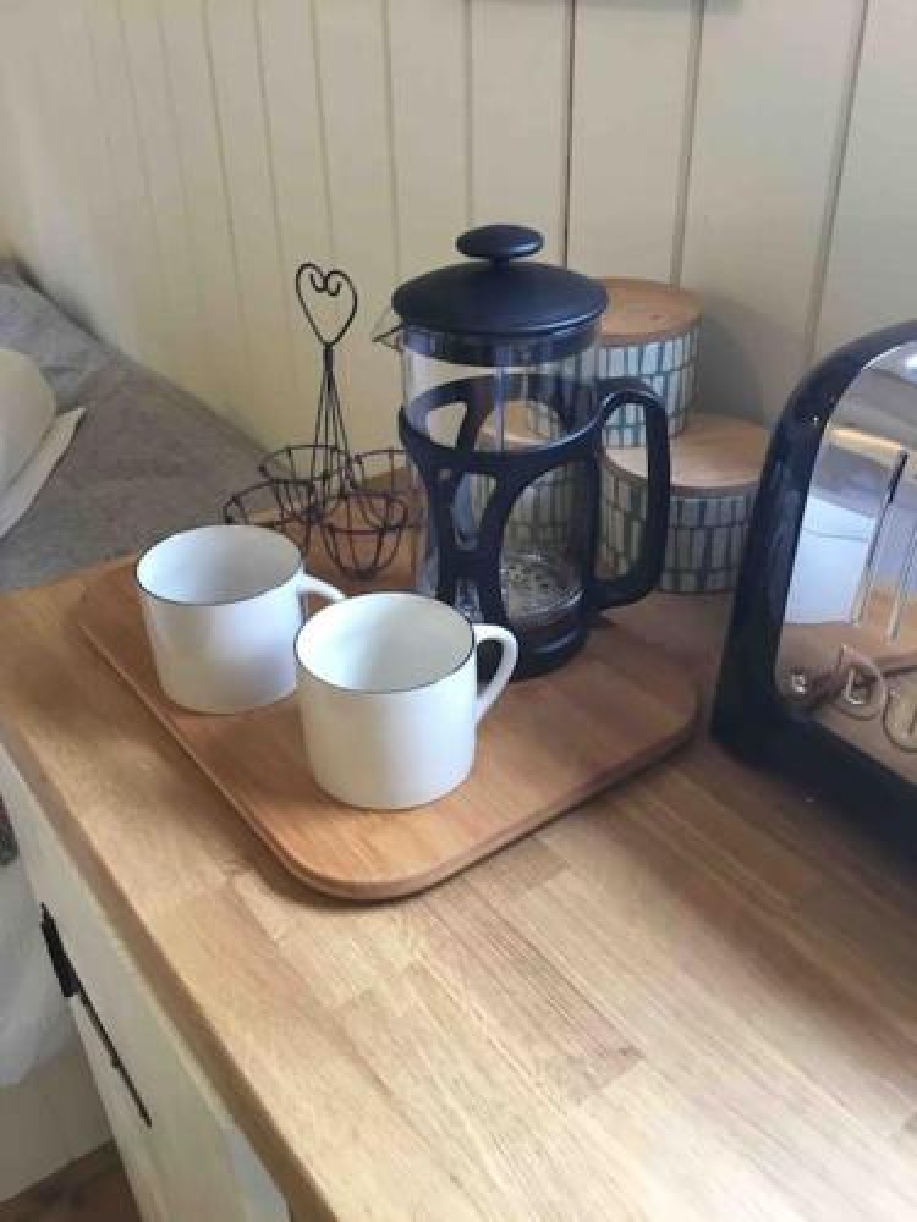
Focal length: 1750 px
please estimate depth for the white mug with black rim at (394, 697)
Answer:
It's roughly 30.4 inches from the lens.
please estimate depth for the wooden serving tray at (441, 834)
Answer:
It's roughly 31.1 inches from the lens.
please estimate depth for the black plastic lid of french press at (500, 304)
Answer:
It's roughly 31.4 inches from the lens.
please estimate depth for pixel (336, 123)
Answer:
It's roughly 51.8 inches from the lens.
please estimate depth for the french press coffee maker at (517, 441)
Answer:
It's roughly 36.6 inches from the lens.
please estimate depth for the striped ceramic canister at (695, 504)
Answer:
It's roughly 36.1 inches from the lens.
